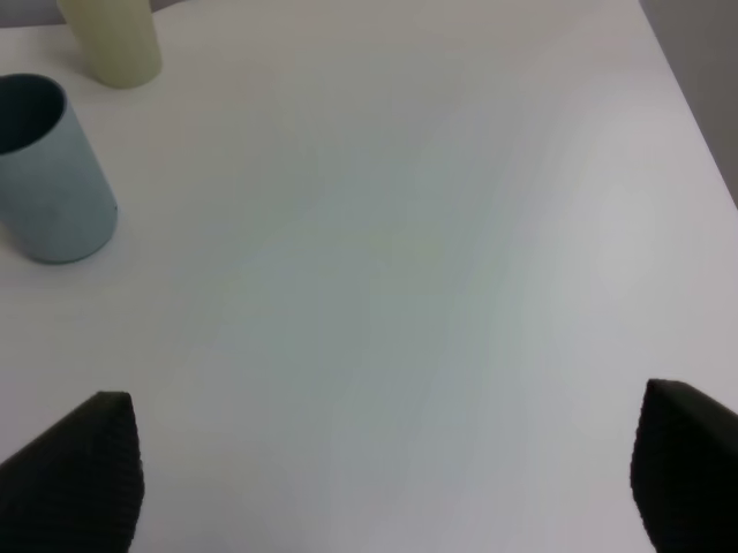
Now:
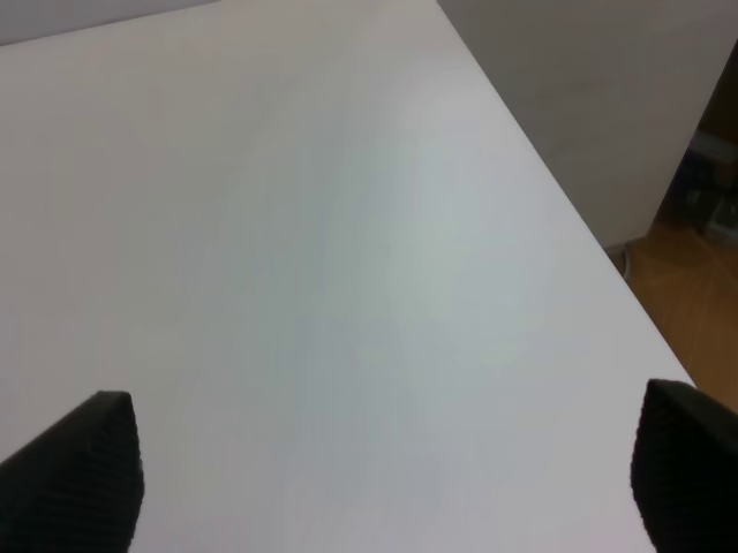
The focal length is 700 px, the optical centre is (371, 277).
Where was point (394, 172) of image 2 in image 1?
[572, 186]
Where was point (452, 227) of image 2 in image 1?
[624, 253]
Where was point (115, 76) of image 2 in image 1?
[316, 49]
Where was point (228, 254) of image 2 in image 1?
[392, 237]
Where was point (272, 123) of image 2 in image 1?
[456, 117]
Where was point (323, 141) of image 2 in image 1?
[504, 142]
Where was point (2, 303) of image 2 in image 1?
[183, 242]
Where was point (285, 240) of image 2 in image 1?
[448, 234]
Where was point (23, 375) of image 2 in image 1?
[190, 311]
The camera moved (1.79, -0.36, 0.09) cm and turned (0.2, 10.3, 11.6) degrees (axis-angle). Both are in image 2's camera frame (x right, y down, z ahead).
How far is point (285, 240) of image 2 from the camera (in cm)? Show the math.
Match in image 1: (448, 234)
Lens distortion: small
With the camera's turn undone = (448, 234) rotated by (-0.2, -10.3, -11.6) degrees = (313, 235)
Parallax in x = 313 − 285 = 28 px
Pixels from centre = 313 − 371 = -58 px
Depth = (focal length × move right − pixels from centre × move ahead) / parallax = (700 × 1.79 − (-58) × 0.09) / 28 = (1253 − (-5.22)) / 28 = 1258.22 / 28 = 44.9 cm
